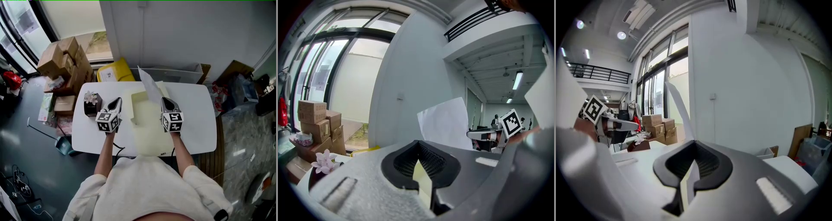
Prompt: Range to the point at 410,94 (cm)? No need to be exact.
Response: ~95 cm.

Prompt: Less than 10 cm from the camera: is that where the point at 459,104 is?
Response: No.

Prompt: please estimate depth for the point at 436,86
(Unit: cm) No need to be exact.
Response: ~118 cm.

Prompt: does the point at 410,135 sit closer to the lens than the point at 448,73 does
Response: Yes.

